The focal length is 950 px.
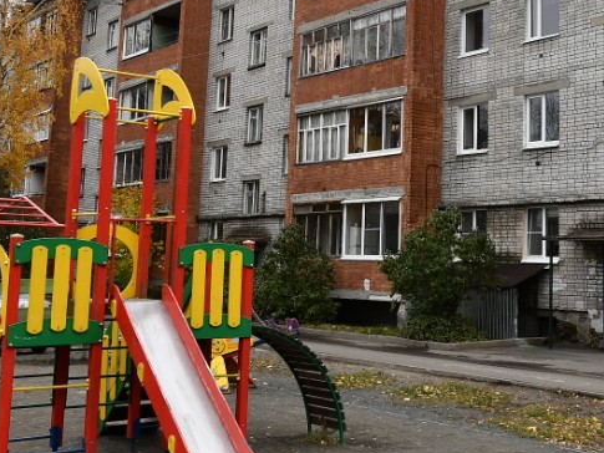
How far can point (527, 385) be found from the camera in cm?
1621

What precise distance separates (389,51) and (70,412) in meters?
17.5

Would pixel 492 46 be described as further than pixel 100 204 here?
Yes

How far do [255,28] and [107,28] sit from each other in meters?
13.3

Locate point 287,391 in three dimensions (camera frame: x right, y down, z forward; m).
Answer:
(-0.19, 2.48, 14.93)

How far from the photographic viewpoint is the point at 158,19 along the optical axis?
42099mm

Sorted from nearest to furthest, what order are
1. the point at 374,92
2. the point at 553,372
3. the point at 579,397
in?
the point at 579,397
the point at 553,372
the point at 374,92

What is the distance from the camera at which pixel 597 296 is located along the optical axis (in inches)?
886

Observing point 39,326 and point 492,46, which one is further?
point 492,46

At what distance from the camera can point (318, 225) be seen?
3028cm

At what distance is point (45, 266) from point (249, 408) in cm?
526

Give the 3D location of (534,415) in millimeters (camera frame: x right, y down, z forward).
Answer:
(3135, 2518, 12801)

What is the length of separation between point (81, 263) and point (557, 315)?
16747 mm

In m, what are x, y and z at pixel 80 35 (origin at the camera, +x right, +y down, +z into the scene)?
(-11.11, -9.73, 48.97)

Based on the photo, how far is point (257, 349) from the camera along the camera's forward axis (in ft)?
71.9

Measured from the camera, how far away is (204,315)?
957cm

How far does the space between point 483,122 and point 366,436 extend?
16.4 metres

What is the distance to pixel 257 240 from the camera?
34058mm

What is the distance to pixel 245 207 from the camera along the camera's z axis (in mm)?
36016

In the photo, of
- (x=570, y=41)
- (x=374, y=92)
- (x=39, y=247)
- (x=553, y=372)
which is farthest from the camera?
(x=374, y=92)

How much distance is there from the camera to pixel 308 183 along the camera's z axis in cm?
3055

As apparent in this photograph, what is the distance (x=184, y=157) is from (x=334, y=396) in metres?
3.22

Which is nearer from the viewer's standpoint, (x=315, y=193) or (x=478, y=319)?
(x=478, y=319)
